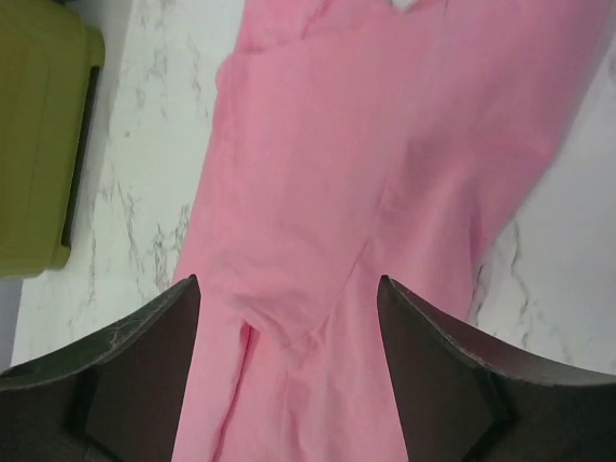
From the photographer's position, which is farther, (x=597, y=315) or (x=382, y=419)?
(x=382, y=419)

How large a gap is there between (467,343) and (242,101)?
282 mm

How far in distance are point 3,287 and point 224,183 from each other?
609 mm

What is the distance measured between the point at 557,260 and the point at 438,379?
4.90 inches

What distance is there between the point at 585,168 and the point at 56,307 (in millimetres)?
619

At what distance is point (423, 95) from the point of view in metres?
0.229

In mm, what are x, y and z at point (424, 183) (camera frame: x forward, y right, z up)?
(226, 62, 25)

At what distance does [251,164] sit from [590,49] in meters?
0.214

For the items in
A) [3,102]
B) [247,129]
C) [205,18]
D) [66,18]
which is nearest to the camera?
[247,129]

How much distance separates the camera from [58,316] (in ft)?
1.842

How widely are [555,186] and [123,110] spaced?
43.8 cm

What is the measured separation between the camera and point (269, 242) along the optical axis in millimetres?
299

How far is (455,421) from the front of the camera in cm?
8.2

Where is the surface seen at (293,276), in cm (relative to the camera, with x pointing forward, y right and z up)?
(28.3, -1.0, -3.0)

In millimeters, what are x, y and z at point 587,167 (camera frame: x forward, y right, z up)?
(179, 117, 27)

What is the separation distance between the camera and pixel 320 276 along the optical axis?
0.880 feet

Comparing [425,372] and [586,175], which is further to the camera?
[586,175]

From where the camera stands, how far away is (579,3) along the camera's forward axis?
7.24 inches

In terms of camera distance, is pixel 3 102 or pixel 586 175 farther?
pixel 3 102

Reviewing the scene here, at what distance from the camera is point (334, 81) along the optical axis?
0.886ft

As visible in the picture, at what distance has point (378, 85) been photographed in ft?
0.814

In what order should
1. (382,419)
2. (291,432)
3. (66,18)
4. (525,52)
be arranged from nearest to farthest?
(525,52) → (382,419) → (291,432) → (66,18)

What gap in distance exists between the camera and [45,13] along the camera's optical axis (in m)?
0.454
